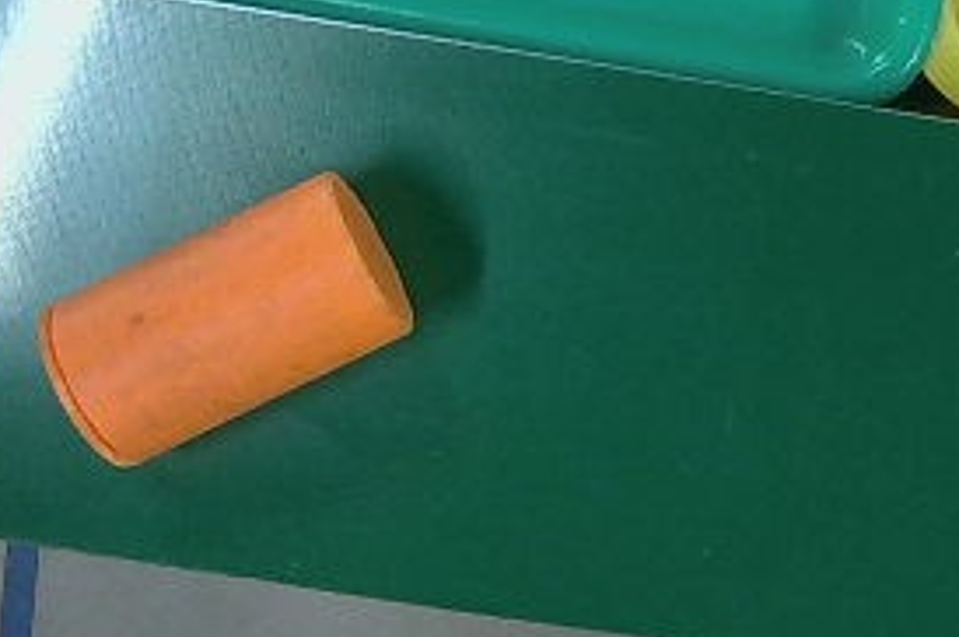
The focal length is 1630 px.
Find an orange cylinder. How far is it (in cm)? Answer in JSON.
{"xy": [274, 295], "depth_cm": 40.4}
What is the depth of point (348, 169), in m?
0.429
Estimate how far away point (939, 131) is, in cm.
42.9
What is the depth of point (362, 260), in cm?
40.5
